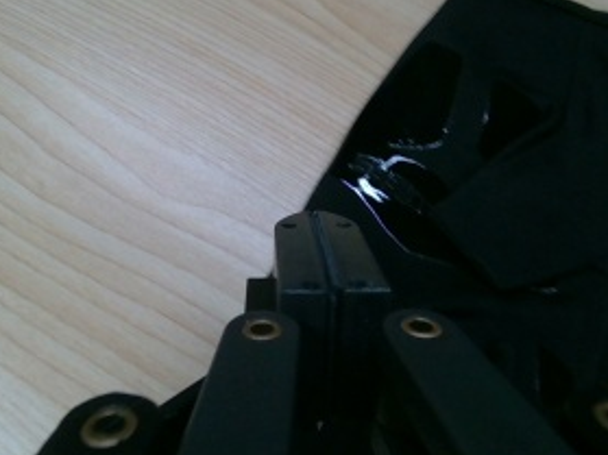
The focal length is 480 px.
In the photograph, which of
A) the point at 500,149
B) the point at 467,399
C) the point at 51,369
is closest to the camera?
the point at 467,399

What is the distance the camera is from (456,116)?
0.610 ft

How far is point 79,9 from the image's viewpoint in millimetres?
185

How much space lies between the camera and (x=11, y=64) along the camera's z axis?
16.9 centimetres

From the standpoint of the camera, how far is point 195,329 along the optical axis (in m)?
0.136

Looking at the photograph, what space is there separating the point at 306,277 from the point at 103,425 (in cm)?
3.7

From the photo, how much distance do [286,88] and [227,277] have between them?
78mm

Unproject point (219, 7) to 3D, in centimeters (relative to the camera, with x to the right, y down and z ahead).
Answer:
(-3.6, -9.2, 19.3)

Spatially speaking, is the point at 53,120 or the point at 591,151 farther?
the point at 591,151

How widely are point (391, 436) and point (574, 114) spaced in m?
0.171

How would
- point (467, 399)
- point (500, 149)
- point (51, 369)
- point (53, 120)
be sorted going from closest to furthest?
1. point (467, 399)
2. point (51, 369)
3. point (53, 120)
4. point (500, 149)

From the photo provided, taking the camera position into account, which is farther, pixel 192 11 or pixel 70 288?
pixel 192 11

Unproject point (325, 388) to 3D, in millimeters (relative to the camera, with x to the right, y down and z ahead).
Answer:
(3, 26, 78)

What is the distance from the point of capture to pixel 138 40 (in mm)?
181

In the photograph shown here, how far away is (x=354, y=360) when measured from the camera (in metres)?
0.077

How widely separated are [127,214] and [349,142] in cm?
8.1

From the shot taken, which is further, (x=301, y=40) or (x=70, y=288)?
(x=301, y=40)

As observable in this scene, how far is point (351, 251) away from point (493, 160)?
11.4 centimetres

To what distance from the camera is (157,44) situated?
18.1cm

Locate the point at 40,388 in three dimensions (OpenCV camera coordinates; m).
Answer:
(-0.072, 0.044, 0.124)

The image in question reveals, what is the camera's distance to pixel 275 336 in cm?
6.7

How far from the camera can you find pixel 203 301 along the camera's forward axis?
140 mm

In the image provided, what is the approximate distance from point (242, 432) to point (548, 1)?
0.782ft
